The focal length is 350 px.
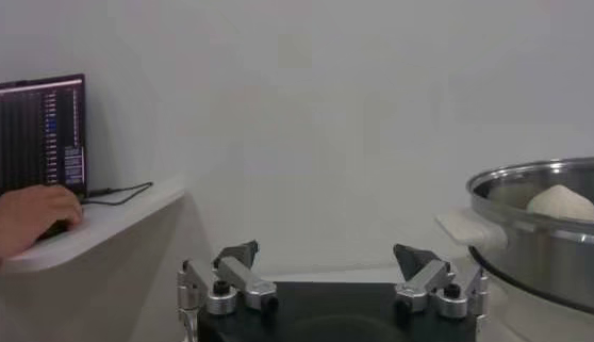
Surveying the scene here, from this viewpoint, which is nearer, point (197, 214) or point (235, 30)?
point (235, 30)

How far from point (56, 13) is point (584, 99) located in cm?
104.4

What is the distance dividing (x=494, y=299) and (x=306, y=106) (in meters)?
0.472

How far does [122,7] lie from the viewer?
0.713 metres

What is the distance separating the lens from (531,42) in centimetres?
59.8

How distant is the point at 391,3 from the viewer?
24.78 inches

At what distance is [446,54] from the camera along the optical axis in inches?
24.72

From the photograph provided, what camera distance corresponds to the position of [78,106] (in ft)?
2.360

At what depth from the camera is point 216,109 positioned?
717 mm

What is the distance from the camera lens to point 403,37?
2.085 ft

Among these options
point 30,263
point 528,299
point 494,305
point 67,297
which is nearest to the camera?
point 528,299

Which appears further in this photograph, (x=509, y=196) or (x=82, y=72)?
(x=82, y=72)

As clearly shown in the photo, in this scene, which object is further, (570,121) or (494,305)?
(570,121)

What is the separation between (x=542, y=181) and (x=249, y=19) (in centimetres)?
56.8

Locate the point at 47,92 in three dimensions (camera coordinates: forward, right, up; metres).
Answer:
(0.725, -0.505, 0.160)

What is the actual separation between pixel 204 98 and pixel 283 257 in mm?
366

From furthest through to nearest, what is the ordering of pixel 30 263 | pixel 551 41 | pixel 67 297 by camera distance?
pixel 67 297, pixel 551 41, pixel 30 263

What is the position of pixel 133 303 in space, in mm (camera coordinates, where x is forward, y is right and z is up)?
(822, -373, -301)

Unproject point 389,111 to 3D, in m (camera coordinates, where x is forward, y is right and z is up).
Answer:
(0.662, 0.177, 0.114)

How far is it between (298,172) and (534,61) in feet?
1.582

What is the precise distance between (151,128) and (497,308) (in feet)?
2.250

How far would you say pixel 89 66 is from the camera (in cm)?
74.5

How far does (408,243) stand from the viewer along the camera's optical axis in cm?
69.6
